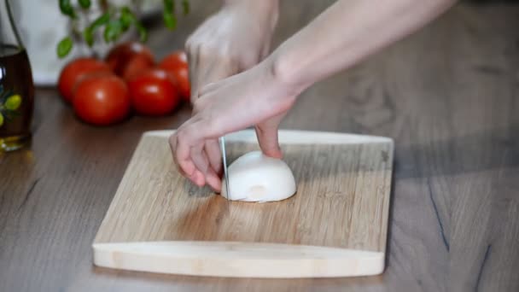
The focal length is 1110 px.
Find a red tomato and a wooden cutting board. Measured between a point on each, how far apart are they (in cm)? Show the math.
Red tomato: at (102, 100), depth ≈ 131.2 cm
Wooden cutting board: at (254, 230), depth ≈ 105.1 cm
Gap across the image ≈ 22.5 cm
Depth gap = 131.2 - 105.1 = 26.1 cm
Distance = √(gap across the image² + depth gap²) = √(22.5² + 26.1²) = 34.5 cm
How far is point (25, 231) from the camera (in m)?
1.089
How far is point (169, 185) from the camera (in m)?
1.141
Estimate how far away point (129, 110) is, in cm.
136.3
